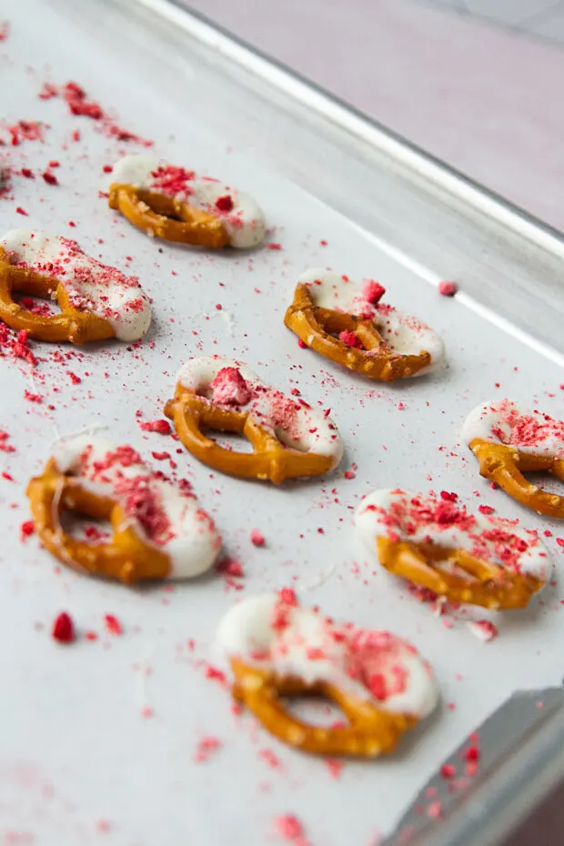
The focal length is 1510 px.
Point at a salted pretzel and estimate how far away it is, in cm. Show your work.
Pixel: (327, 672)
Edges: (219, 630), (425, 716)
Apparent span = sqrt((425 - 219)^2 + (716 - 630)^2) = 223 px
True span ≈ 4.8 cm
Distance = focal length * true span / apparent span = 1510 * 4.8 / 223 = 32.5 cm
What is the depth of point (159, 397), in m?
0.390
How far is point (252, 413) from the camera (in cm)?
38.1
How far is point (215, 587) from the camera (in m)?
0.344
